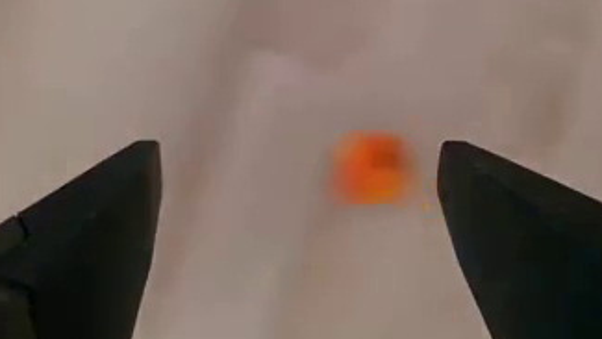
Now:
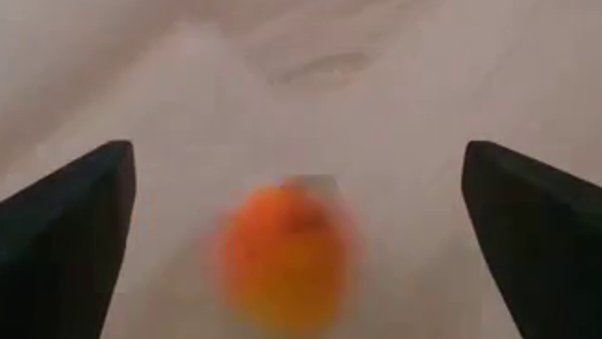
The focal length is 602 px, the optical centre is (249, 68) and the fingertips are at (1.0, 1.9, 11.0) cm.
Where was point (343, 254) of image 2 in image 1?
[407, 167]
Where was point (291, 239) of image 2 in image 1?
[378, 172]
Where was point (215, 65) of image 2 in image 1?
[293, 78]
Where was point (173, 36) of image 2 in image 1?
[254, 70]
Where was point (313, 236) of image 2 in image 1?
[389, 165]
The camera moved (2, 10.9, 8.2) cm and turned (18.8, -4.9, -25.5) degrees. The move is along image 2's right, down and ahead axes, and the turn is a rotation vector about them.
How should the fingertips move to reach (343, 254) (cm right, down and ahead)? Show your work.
In image 1: (407, 167)
Lens distortion: small
Corrected for the turn = (407, 167) rotated by (-18.8, 4.9, 25.5) degrees = (372, 474)
Shift in y = 474 - 254 = 220 px
Pixels from centre = 474 - 68 = 406 px
Depth = (focal length * move down - pixels from centre * move ahead) / shift = (602 * 10.9 - 406 * 8.2) / 220 = (6561.8 - 3329.2) / 220 = 3232.6 / 220 = 14.7 cm
Right of the camera = (x - centre x) * depth / focal length = (343 - 249) * 14.7 / 602 = 2.3 cm
Down from the camera = (y - centre y) * depth / focal length = (254 - 68) * 14.7 / 602 = 4.5 cm
From the fingertips = (right, down, depth) - fingertips = (2.3, 4.5, 14.7) - (1.0, 1.9, 11.0) = (1.3, 2.6, 3.7) cm
Between the fingers? no
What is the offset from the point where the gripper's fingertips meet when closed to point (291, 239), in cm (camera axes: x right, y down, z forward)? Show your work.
In image 1: (378, 172)
Lens distortion: small
Corrected for the turn = (378, 172) rotated by (-18.8, 4.9, 25.5) degrees = (338, 463)
Shift in y = 463 - 239 = 224 px
Pixels from centre = 463 - 68 = 395 px
Depth = (focal length * move down - pixels from centre * move ahead) / shift = (602 * 10.9 - 395 * 8.2) / 224 = (6561.8 - 3239) / 224 = 3322.8 / 224 = 14.8 cm
Right of the camera = (x - centre x) * depth / focal length = (291 - 249) * 14.8 / 602 = 1.0 cm
Down from the camera = (y - centre y) * depth / focal length = (239 - 68) * 14.8 / 602 = 4.2 cm
From the fingertips = (right, down, depth) - fingertips = (1.0, 4.2, 14.8) - (1.0, 1.9, 11.0) = (0.0, 2.3, 3.8) cm
Between the fingers? no
